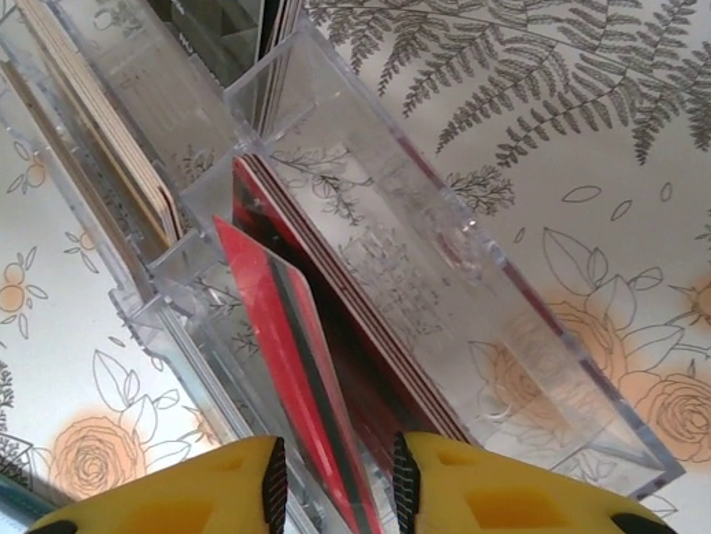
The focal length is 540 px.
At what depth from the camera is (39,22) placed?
0.139 meters

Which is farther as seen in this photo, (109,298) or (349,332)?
(109,298)

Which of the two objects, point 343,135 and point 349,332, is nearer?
point 349,332

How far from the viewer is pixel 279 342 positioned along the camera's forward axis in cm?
10.2

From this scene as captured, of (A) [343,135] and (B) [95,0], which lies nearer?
(A) [343,135]

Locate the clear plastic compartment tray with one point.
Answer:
(439,268)

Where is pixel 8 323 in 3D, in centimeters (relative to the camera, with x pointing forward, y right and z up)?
(21.3, -14.2, -2.3)

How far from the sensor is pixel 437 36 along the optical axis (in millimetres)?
197

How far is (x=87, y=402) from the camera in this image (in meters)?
0.204

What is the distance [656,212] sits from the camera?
0.180 meters

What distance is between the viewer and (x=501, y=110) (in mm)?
191

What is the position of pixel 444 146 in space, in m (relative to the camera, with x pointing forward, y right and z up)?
(0.193, 0.032, 0.043)

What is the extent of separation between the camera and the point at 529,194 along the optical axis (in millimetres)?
187

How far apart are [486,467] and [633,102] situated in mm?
157

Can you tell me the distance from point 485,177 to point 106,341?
0.156m

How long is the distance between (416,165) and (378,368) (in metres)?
0.111

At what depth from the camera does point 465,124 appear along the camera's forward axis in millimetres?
192

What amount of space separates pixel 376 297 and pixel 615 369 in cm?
8.1
